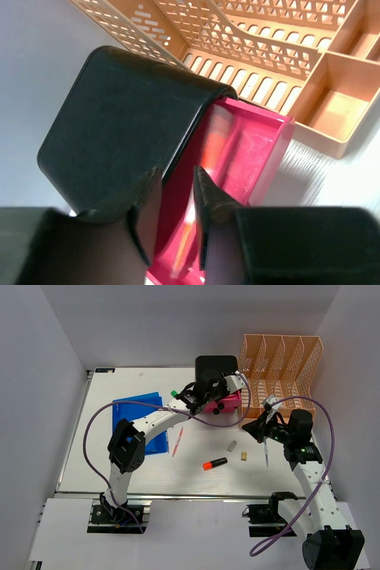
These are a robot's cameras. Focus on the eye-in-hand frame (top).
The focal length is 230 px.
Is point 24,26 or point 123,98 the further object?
point 24,26

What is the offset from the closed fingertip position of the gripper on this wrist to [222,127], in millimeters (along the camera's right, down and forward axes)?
(38, -33, 64)

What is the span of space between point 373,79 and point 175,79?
0.679ft

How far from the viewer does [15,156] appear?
0.388 m

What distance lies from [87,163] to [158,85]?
11.2cm

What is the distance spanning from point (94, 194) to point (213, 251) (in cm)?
20.1

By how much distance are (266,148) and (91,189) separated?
0.174 m

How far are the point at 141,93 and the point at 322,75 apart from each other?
8.40 inches

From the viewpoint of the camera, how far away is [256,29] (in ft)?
1.285

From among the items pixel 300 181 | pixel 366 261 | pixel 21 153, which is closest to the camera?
pixel 366 261

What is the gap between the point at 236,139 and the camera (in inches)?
8.83

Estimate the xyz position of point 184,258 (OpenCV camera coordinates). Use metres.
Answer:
(-0.001, 0.105, 0.215)

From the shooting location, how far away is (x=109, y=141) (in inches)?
9.28

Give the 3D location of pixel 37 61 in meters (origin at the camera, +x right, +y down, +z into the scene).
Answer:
(-0.227, -0.127, 0.353)

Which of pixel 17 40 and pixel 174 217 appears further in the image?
pixel 17 40

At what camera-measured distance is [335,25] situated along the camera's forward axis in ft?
1.028

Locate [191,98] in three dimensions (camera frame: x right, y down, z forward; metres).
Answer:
(0.005, -0.040, 0.200)

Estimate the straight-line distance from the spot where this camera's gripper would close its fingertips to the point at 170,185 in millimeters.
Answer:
58

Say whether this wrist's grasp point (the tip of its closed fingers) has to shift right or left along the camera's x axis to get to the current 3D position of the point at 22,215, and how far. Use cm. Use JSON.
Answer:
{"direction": "left", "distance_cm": 1.8}

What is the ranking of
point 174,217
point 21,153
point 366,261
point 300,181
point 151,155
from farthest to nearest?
point 21,153 → point 300,181 → point 174,217 → point 151,155 → point 366,261

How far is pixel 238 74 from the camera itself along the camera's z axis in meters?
0.388

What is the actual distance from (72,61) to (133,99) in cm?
23.2

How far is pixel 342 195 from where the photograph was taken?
0.279m

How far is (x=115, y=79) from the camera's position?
0.831 ft

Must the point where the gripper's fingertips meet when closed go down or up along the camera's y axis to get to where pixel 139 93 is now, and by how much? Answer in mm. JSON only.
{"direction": "up", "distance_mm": 67}

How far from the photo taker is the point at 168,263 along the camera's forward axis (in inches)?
8.67

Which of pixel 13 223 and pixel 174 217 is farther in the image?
pixel 174 217
